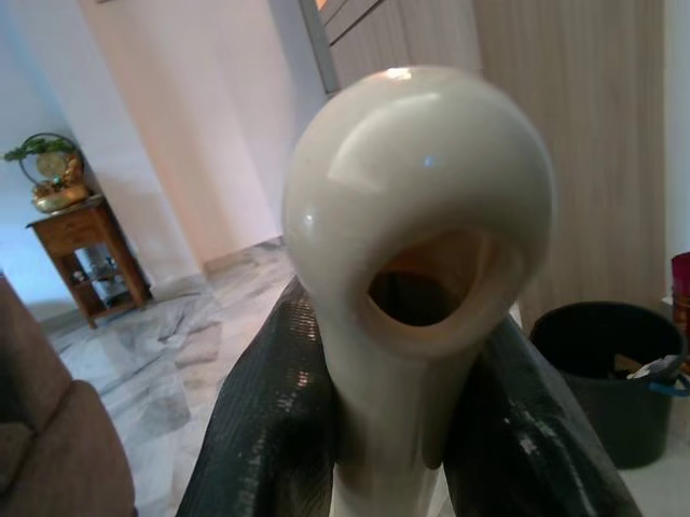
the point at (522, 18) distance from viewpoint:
35.3 inches.
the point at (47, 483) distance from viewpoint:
32.5 inches.
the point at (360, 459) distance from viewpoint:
2.7 inches.
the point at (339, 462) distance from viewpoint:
2.8 inches.
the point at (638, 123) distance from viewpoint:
40.9 inches.
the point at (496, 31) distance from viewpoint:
35.0 inches.
